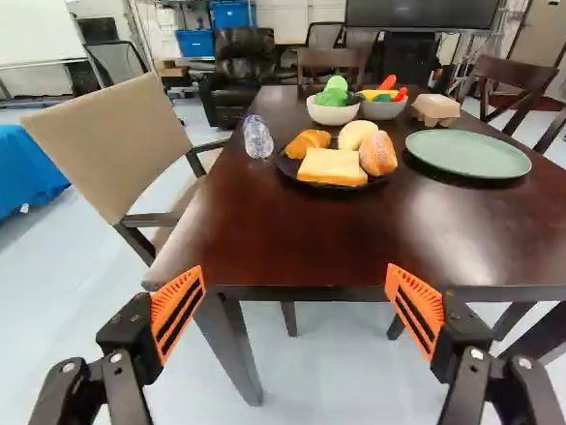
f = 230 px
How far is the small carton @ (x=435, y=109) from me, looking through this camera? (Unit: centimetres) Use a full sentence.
Looking through the camera, the small carton @ (x=435, y=109) is about 64.9 centimeters away.
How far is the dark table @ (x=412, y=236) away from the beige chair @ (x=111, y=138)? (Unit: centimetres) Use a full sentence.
From the dark table @ (x=412, y=236) to the beige chair @ (x=111, y=138) it is 74.2 centimeters.
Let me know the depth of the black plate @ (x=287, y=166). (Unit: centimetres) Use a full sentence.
The depth of the black plate @ (x=287, y=166) is 49.6 centimeters.
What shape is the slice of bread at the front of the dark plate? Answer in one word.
Square
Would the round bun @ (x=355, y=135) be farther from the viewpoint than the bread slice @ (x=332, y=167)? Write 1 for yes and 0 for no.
1
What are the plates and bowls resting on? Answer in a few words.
A dark brown wooden table
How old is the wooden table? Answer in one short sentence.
I can't tell the table's age from a photo.
